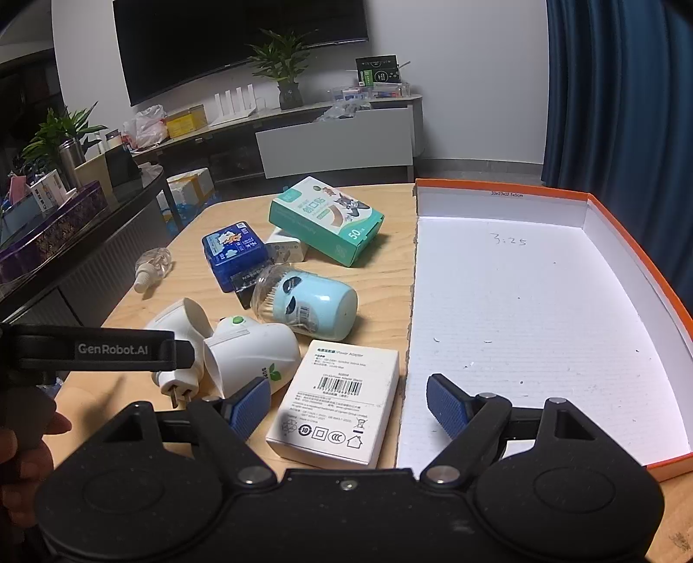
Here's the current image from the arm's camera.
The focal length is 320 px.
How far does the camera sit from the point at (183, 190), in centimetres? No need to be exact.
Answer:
Approximately 113 centimetres.
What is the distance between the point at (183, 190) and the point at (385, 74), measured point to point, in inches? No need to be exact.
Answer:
Straight line: 41 inches.
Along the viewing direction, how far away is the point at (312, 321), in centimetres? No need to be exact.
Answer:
22 centimetres from the camera.
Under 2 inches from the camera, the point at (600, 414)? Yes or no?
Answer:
no
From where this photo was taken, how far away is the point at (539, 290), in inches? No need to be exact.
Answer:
Close to 10 inches.
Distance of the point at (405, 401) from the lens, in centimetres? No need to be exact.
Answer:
It's about 19 centimetres away.
